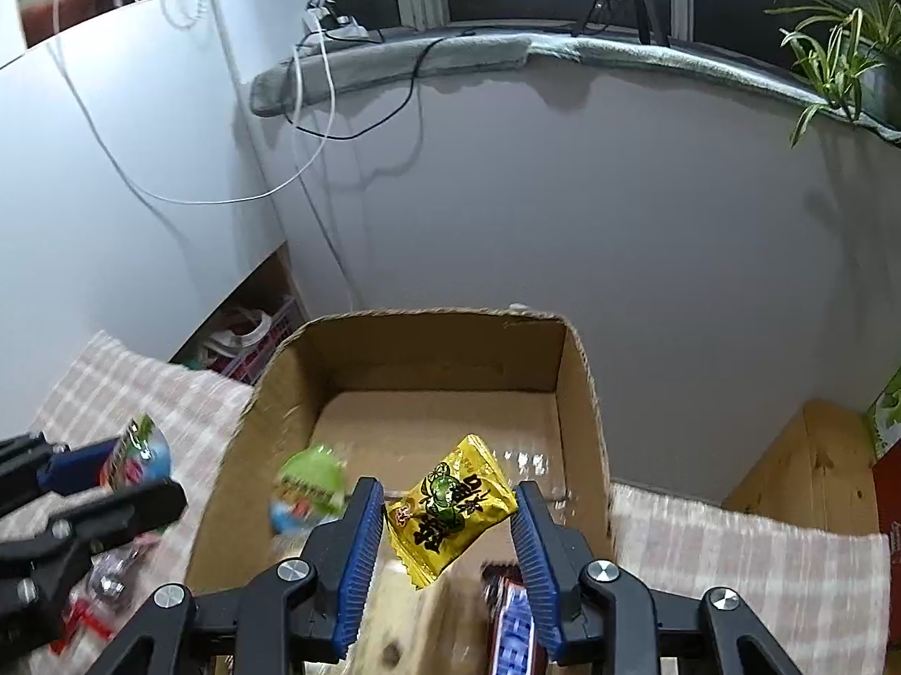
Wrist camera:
### distance from camera to the box located at column 389, row 386?
a) 15.5 centimeters
b) 27.2 centimeters
c) 47.9 centimeters
b) 27.2 centimeters

### distance from camera to the small sweet located at column 464, row 497?
a) 2.6 centimeters
b) 11.5 centimeters
c) 7.0 centimeters
d) 4.3 centimeters
b) 11.5 centimeters

### Width across the small sweet located at column 464, row 497, please.
a) 4.0 centimeters
b) 7.0 centimeters
c) 2.3 centimeters
c) 2.3 centimeters

